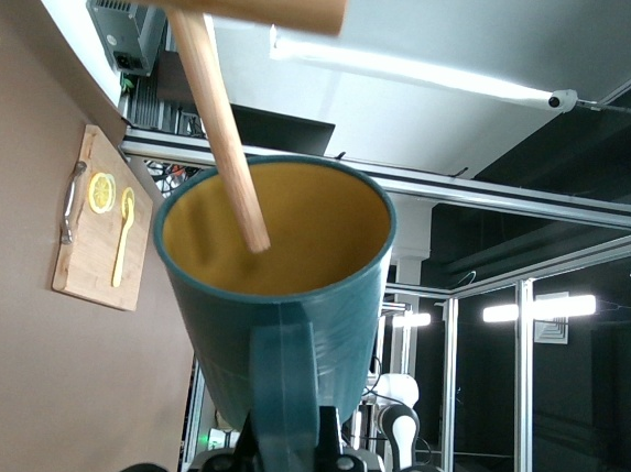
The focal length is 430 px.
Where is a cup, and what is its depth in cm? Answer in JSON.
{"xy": [280, 319], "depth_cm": 12.1}
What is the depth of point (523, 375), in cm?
140.3
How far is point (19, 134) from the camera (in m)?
0.458
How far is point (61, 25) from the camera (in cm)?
52.0
